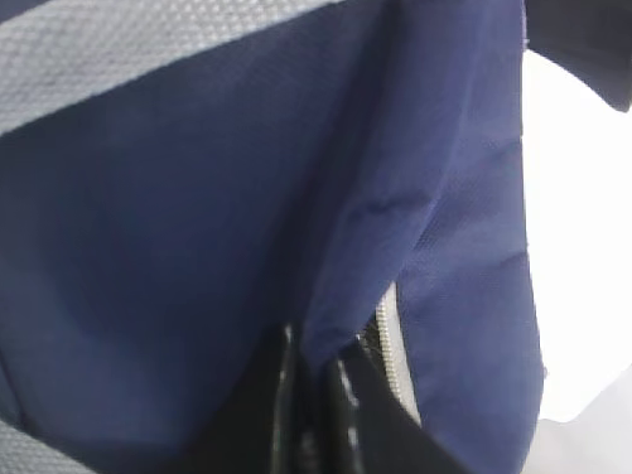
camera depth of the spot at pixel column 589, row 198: 0.584 m.
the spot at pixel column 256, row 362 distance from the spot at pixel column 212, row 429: 0.020 m.
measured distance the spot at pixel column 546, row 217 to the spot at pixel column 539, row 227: 0.015 m.
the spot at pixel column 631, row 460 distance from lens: 1.019 m.
